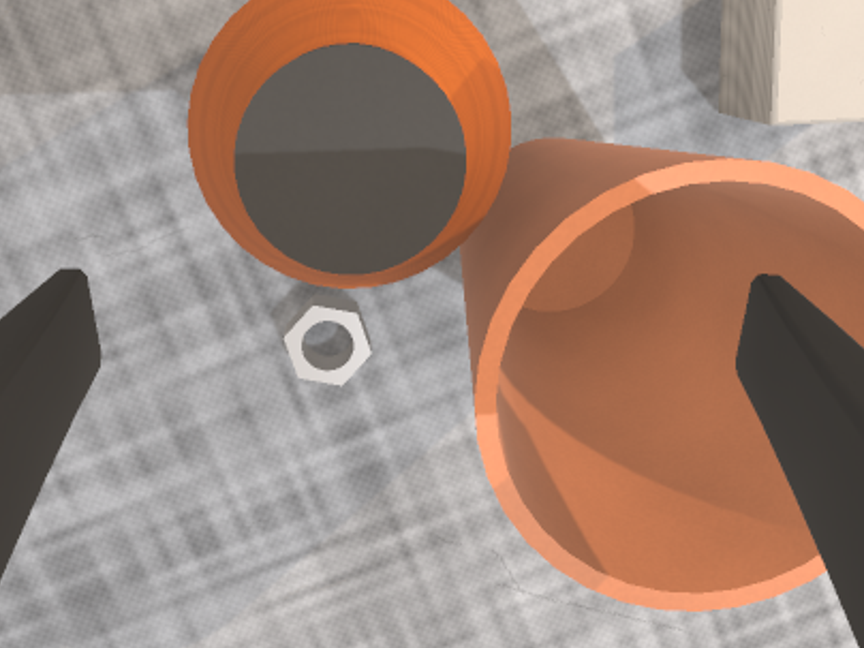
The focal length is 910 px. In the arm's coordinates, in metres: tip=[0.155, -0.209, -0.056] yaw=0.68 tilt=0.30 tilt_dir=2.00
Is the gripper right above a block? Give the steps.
Block: pixel (818, 50)
Going straight down, the gripper lands at: (407, 274)
Offset right in the picture ~ 0.092 m
Offset up in the picture ~ 0.036 m
Picture right, in the arm's axes = (cos(yaw), sin(yaw)) = (cos(0.68), sin(0.68)) = (0.778, 0.629)
Picture up, in the arm's axes = (-sin(yaw), cos(yaw)) = (-0.629, 0.778)
Move = offset right * picture right + offset up * picture up = 0.092 * (0.778, 0.629) + 0.036 * (-0.629, 0.778) = (0.049, 0.086) m
New position = tip + move = (0.155, -0.209) + (0.049, 0.086) = (0.204, -0.123) m
Length of the move = sqrt(0.049**2 + 0.086**2) = 0.099 m
Lined up (within 0.02 m)? 0.099 >= 0.02, so no
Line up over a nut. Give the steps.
Nut: pixel (326, 364)
Going straight down, the gripper lands at: (407, 274)
Offset right in the picture ~ -0.017 m
Offset up in the picture ~ -0.043 m
Picture right, in the arm's axes = (cos(yaw), sin(yaw)) = (cos(0.68), sin(0.68)) = (0.778, 0.629)
Picture up, in the arm's axes = (-sin(yaw), cos(yaw)) = (-0.629, 0.778)
Move = offset right * picture right + offset up * picture up = -0.017 * (0.778, 0.629) + (-0.043) * (-0.629, 0.778) = (0.014, -0.044) m
New position = tip + move = (0.155, -0.209) + (0.014, -0.044) = (0.169, -0.253) m
Length of the move = sqrt(0.014**2 + (-0.044)**2) = 0.046 m
Lined up already (within 0.02 m)? 0.046 >= 0.02, so no
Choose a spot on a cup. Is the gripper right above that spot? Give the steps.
Cup: pixel (653, 358)
Going straight down, the gripper lands at: (407, 274)
Offset right in the picture ~ 0.056 m
Offset up in the picture ~ -0.030 m
Picture right, in the arm's axes = (cos(yaw), sin(yaw)) = (cos(0.68), sin(0.68)) = (0.778, 0.629)
Picture up, in the arm's axes = (-sin(yaw), cos(yaw)) = (-0.629, 0.778)
Move = offset right * picture right + offset up * picture up = 0.056 * (0.778, 0.629) + (-0.030) * (-0.629, 0.778) = (0.062, 0.012) m
New position = tip + move = (0.155, -0.209) + (0.062, 0.012) = (0.217, -0.197) m
Length of the move = sqrt(0.062**2 + 0.012**2) = 0.063 m
Lined up (within 0.02 m)? 0.063 >= 0.02, so no
